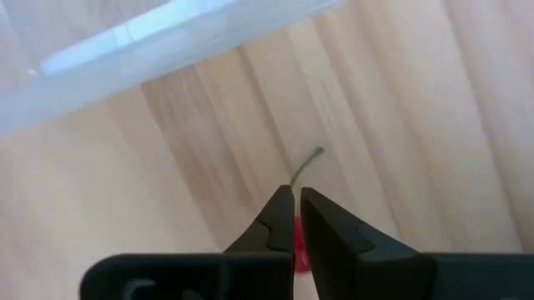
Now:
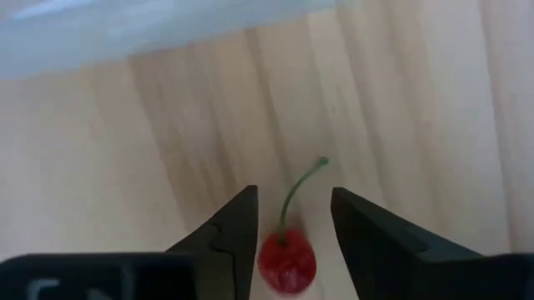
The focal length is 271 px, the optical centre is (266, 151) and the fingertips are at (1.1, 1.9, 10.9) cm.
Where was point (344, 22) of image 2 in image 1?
[321, 29]
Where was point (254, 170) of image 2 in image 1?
[259, 168]
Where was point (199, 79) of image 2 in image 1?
[202, 95]
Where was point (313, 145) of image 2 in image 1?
[309, 141]
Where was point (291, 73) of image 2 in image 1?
[281, 81]
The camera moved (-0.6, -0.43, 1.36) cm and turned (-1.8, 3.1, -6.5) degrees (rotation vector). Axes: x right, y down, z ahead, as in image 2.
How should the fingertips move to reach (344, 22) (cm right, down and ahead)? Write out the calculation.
In image 1: (321, 29)
Lens distortion: small
With the camera's turn undone = (321, 29) rotated by (1.8, -3.1, 6.5) degrees = (321, 26)
Disparity in x = 321 - 344 = -23 px
Pixels from centre = 321 - 266 = 55 px
Depth = (focal length * move right - pixels from centre * move ahead) / disparity = (271 * (-0.6) - 55 * 1.36) / (-23) = (-162.6 - 74.8) / (-23) = -237.4 / (-23) = 10.3 cm
Right of the camera = (x - centre x) * depth / focal length = (344 - 266) * 10.3 / 271 = 3.0 cm
Down from the camera = (y - centre y) * depth / focal length = (22 - 151) * 10.3 / 271 = -4.9 cm
Offset = (right, down, depth) - fingertips = (3.0, -4.9, 10.3) - (1.1, 1.9, 10.9) = (1.9, -6.8, -0.6) cm
If I closed now, would that point be between the fingertips? no
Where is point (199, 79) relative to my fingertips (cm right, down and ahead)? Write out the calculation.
In image 1: (202, 95)
Lens distortion: small
With the camera's turn undone = (202, 95) rotated by (1.8, -3.1, 6.5) degrees = (193, 77)
Disparity in x = 193 - 199 = -6 px, too small to triangulate
Depth ≈ 11.2 cm
Right of the camera = (x - centre x) * depth / focal length = (199 - 266) * 11.2 / 271 = -2.8 cm
Down from the camera = (y - centre y) * depth / focal length = (79 - 151) * 11.2 / 271 = -3.0 cm
Offset = (right, down, depth) - fingertips = (-2.8, -3.0, 11.2) - (1.1, 1.9, 10.9) = (-3.9, -4.9, 0.3) cm
If I closed now, would that point be between the fingertips? no
